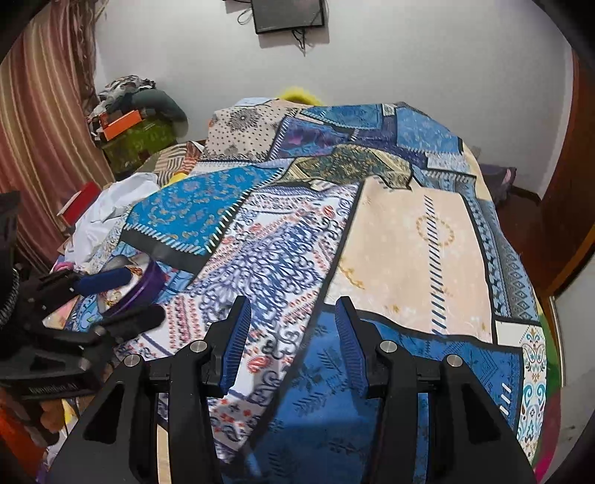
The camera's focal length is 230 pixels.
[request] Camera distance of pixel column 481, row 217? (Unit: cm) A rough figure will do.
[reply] Pixel column 481, row 217 sits about 24cm away.
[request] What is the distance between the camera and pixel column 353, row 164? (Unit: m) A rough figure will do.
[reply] 0.41m.
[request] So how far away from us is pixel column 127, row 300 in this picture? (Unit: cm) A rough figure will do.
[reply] The depth is 21cm.
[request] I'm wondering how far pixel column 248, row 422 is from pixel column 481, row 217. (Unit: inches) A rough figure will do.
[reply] Somewhere around 14in.
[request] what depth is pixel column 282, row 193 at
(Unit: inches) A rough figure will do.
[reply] Depth: 13in.
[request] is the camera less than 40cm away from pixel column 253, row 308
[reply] yes
